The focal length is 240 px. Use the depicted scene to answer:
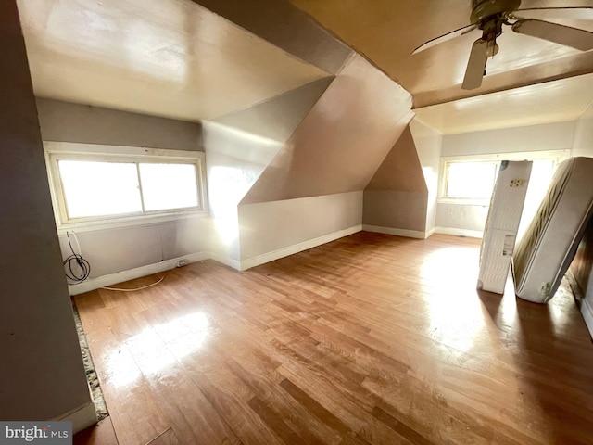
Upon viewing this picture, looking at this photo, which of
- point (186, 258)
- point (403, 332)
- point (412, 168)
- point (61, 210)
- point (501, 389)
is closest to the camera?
point (501, 389)

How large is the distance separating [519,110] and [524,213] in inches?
81.1

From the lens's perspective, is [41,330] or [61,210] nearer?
[41,330]

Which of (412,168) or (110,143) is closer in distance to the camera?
(110,143)

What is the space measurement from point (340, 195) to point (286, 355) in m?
3.77

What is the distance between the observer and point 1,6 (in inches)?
34.4

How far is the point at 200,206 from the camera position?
3705 millimetres

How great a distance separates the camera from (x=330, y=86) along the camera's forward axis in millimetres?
2041

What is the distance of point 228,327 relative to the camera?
207 cm

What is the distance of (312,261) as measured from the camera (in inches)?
145

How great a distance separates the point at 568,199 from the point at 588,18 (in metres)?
1.66

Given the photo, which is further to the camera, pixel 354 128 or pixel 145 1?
pixel 354 128

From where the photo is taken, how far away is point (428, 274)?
3.10 meters

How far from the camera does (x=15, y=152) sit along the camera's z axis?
0.96m

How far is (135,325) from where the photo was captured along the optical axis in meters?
2.12

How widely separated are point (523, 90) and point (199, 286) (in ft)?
14.1

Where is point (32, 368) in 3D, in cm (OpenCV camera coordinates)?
(-122, 68, 109)

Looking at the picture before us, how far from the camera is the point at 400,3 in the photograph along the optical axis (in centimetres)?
128

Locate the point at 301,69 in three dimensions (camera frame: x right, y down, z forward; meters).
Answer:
(0.04, -1.19, 1.84)

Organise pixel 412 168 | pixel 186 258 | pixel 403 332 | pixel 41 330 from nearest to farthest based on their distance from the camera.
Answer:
1. pixel 41 330
2. pixel 403 332
3. pixel 186 258
4. pixel 412 168

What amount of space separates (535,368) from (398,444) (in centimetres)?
119

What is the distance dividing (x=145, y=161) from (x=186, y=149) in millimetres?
558

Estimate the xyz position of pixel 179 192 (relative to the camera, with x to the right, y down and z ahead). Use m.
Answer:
(-1.74, -0.45, 3.50)
